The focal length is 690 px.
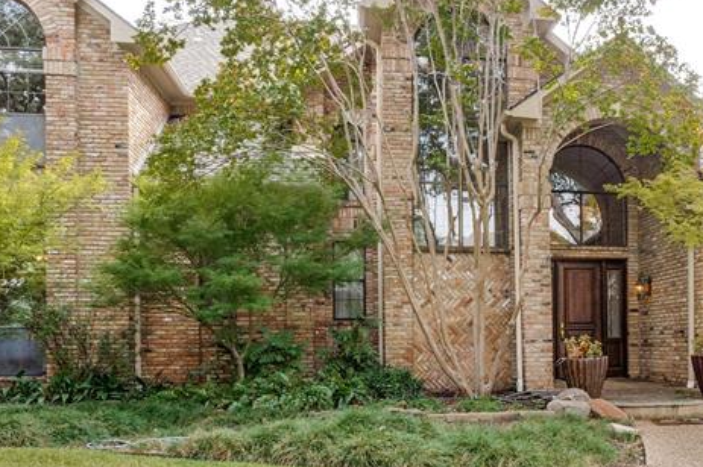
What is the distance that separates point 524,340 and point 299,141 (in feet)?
13.7

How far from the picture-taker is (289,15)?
9.24 m

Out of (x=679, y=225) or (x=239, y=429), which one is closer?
(x=239, y=429)

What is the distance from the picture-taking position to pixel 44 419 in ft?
26.8

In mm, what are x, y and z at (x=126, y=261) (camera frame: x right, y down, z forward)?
(-2630, 409, 9283)

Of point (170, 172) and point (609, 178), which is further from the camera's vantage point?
point (609, 178)

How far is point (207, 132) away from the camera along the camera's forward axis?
967cm

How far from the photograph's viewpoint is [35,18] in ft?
39.7

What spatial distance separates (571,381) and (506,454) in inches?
154

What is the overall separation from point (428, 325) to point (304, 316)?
199cm

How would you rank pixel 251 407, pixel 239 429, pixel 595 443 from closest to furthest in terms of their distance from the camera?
pixel 595 443 → pixel 239 429 → pixel 251 407

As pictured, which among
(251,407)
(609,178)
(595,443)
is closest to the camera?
(595,443)

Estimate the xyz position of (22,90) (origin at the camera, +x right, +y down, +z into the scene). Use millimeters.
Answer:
(-4685, -2004, 12024)

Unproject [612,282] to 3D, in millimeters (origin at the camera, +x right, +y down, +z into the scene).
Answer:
(4822, 870, 12133)

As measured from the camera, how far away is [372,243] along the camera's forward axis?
31.8 feet

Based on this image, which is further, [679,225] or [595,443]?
[679,225]

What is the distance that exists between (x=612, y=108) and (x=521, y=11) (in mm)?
1643

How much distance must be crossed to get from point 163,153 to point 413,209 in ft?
10.7

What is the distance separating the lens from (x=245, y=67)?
30.9 ft

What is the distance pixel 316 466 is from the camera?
235 inches

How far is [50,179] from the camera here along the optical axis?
373 inches

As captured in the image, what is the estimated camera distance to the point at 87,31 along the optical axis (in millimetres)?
11939

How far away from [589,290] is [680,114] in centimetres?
427
